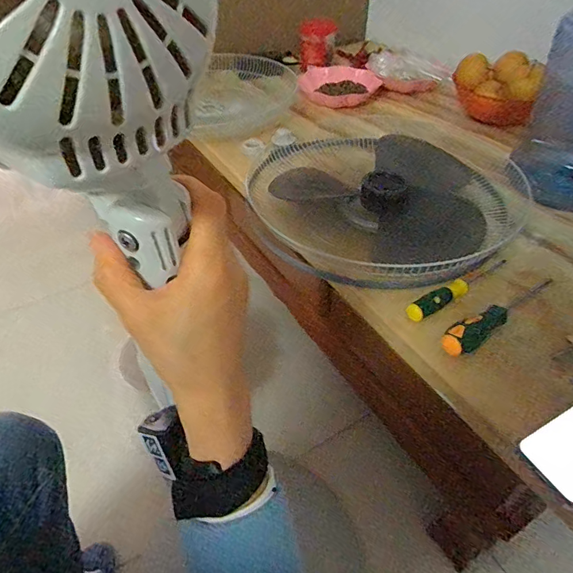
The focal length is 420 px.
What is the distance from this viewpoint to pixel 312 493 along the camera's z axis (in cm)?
91.1

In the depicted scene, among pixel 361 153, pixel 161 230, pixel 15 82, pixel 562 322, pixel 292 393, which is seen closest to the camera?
pixel 15 82

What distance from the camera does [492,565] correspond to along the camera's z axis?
0.673 meters

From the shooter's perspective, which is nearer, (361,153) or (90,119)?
(90,119)

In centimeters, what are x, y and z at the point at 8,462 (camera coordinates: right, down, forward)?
(-28.9, 18.3, 44.0)

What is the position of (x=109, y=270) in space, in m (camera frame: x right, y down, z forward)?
(-0.096, -0.009, 0.228)

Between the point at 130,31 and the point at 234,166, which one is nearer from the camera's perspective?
the point at 130,31

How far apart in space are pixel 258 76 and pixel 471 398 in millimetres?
1044

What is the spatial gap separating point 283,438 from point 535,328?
0.666 m

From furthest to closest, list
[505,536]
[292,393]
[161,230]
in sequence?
1. [292,393]
2. [505,536]
3. [161,230]

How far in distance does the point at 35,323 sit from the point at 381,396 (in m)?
0.986

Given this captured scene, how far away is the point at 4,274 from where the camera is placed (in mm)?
1273

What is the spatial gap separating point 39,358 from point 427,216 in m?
1.109

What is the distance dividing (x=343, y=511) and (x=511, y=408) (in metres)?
0.518

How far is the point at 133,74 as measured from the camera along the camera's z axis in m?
0.121

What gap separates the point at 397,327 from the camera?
562 millimetres

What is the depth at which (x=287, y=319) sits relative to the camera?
3.569 feet

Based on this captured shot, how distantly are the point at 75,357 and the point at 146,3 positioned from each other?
1.232 m

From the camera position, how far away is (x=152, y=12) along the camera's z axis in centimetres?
11.6

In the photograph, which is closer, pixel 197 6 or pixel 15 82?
pixel 15 82

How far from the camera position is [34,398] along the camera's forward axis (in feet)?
3.786

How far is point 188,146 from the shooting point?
2.938 ft

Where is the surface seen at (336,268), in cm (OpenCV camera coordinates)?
(7.2, -2.6, 60.9)
